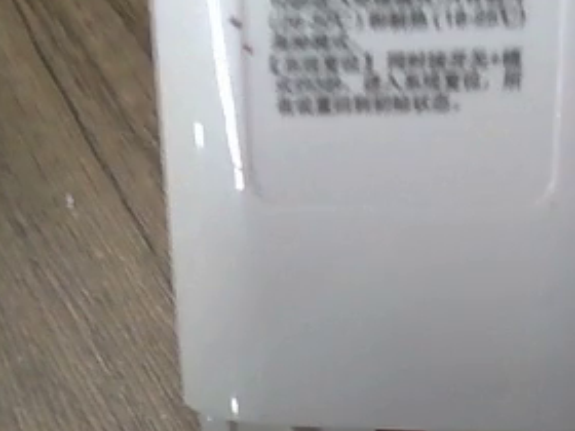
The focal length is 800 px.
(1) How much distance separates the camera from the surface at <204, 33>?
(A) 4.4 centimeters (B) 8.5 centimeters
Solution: B
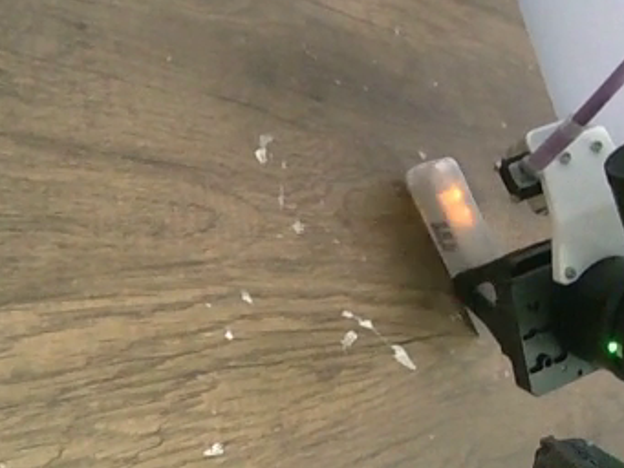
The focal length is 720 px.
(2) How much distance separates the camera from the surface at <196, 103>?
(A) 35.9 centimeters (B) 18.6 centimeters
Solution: A
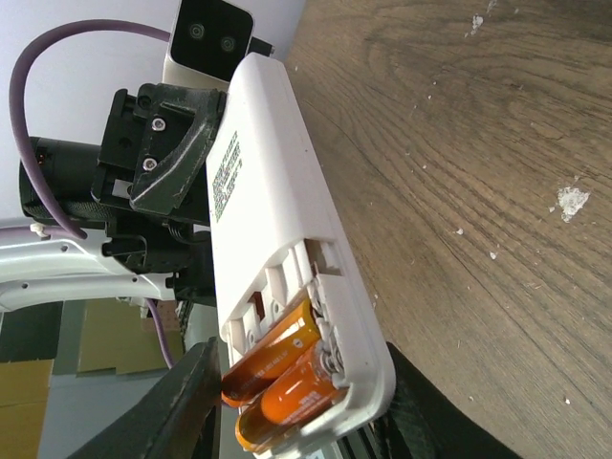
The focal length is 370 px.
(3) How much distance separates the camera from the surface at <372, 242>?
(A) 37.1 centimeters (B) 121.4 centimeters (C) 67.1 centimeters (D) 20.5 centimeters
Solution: A
